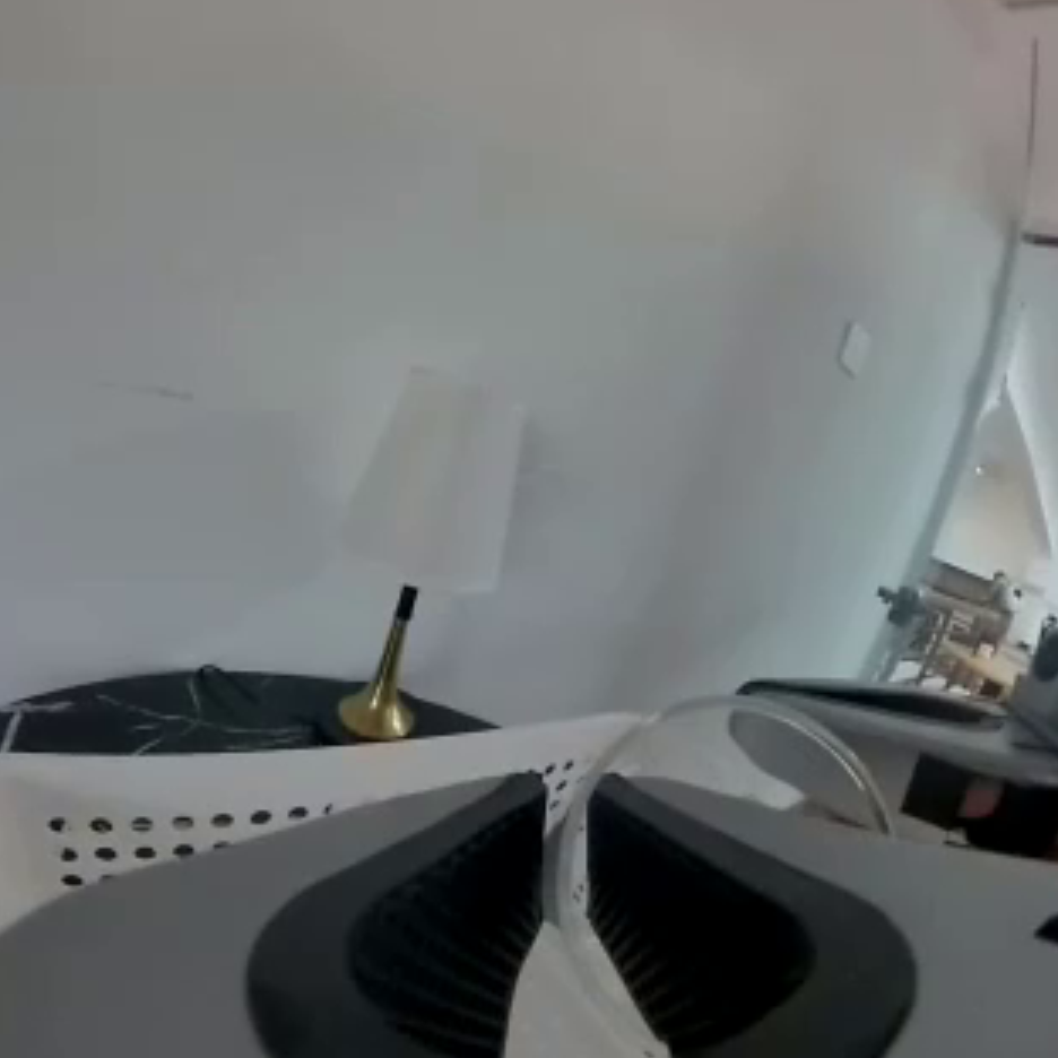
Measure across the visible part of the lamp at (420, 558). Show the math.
Real size ~ 14.1 cm
Opposite edges: (348, 545), (498, 573)
Size in the image = sqrt((498 - 348)**2 + (573 - 545)**2) = 153 px
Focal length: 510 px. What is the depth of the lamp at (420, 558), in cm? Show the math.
Depth = focal length * real size / size in the image = 510 * 14.1 / 153 = 47.0 cm
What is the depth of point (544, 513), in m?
0.68
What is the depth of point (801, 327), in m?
0.83
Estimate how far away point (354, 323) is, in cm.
47.5
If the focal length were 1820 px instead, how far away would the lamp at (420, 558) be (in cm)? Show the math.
Depth = focal length * real size / size in the image = 1820 * 14.1 / 153 = 167.7 cm
